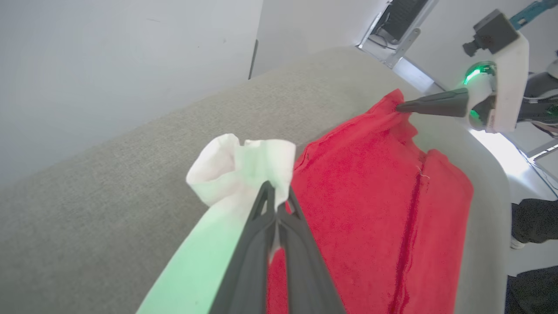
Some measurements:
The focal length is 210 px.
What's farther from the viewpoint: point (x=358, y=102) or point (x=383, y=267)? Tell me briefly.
Probably point (x=358, y=102).
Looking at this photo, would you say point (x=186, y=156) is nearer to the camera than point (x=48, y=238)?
No
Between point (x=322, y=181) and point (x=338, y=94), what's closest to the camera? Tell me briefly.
Point (x=322, y=181) is in front.
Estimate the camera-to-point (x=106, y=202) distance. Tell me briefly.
20.0 cm or so.
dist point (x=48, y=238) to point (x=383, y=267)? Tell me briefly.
33.9 cm
